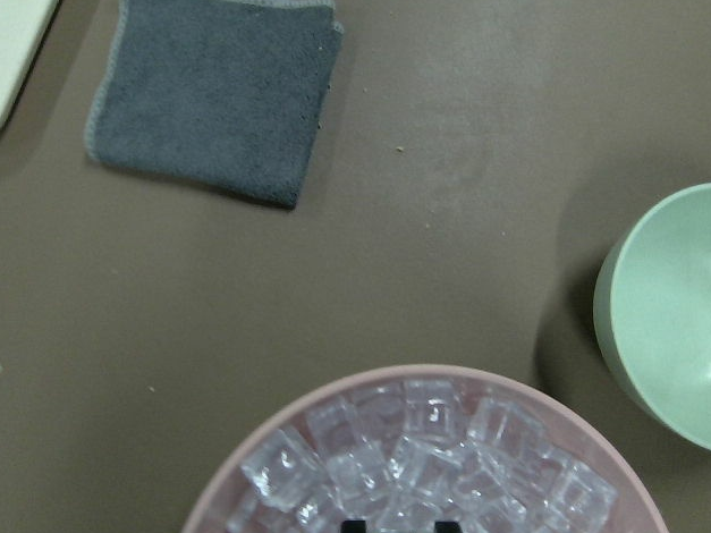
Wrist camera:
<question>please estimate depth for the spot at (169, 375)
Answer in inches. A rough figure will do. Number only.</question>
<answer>11</answer>
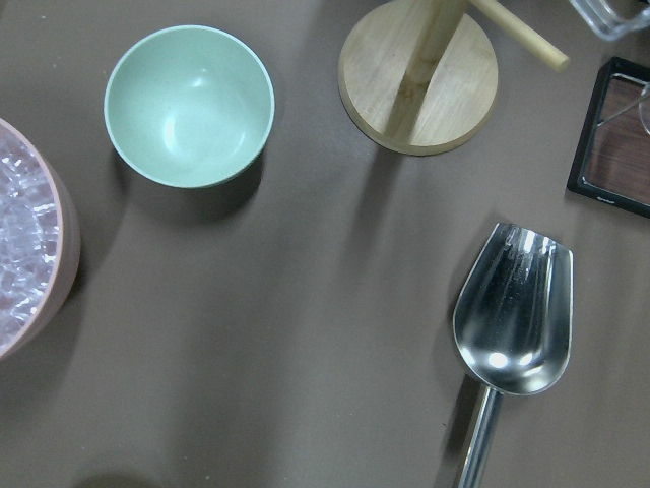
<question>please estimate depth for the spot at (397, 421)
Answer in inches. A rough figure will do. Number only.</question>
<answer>16</answer>
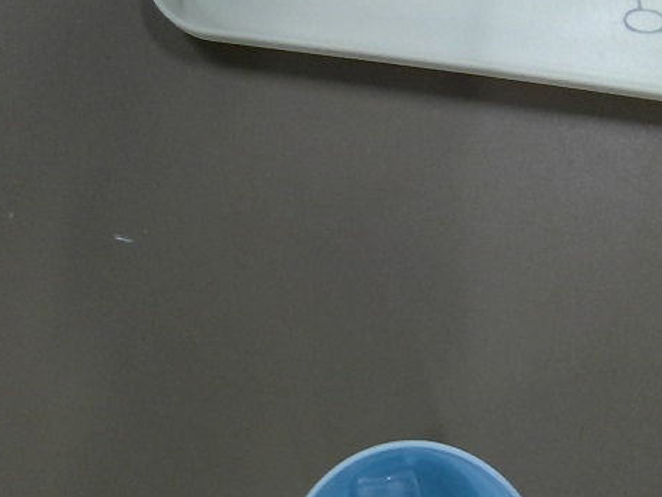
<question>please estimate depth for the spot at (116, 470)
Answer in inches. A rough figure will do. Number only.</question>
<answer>11</answer>
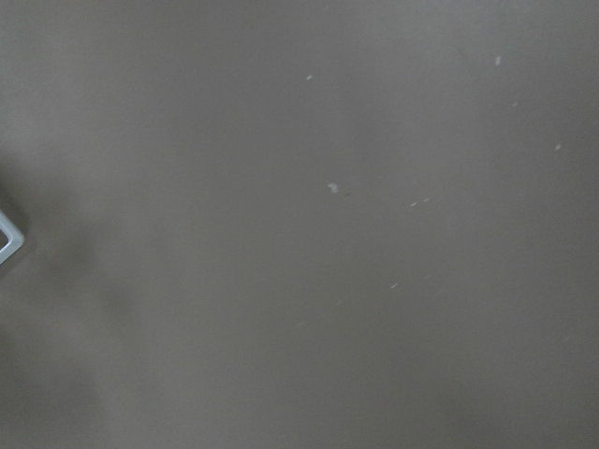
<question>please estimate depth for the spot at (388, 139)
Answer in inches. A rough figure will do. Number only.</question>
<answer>13</answer>
